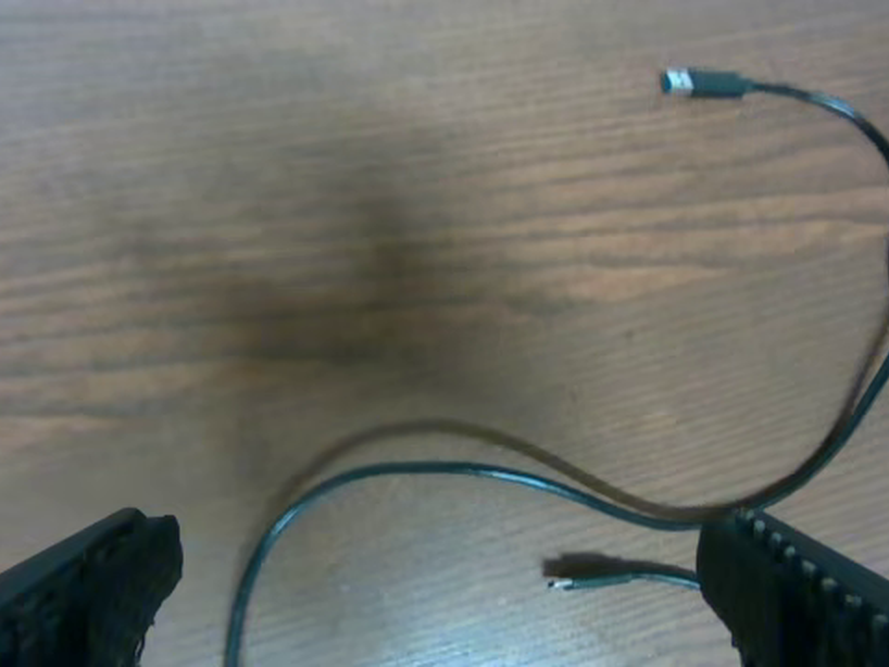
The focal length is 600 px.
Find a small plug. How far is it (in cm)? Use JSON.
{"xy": [684, 82], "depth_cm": 30.0}
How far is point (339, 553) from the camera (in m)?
0.226
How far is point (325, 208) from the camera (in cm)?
26.7
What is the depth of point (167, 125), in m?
0.272
